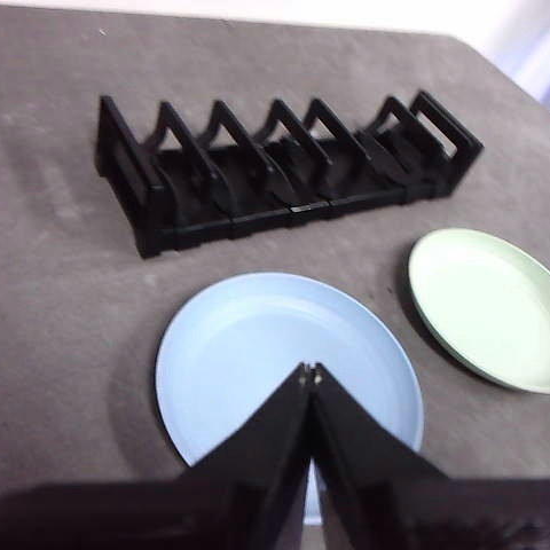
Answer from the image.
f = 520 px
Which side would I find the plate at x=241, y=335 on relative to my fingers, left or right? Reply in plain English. The lateral correction needed for the plate at x=241, y=335 is to the left.
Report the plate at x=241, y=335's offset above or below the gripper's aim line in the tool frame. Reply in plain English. The up/down move of the end effector in its own frame that lines it up with the plate at x=241, y=335 is 11.6 cm down.
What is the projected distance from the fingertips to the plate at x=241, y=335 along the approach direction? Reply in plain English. Along the gripper's pointing direction, the plate at x=241, y=335 lies ahead of the fingertips by 25.4 cm.
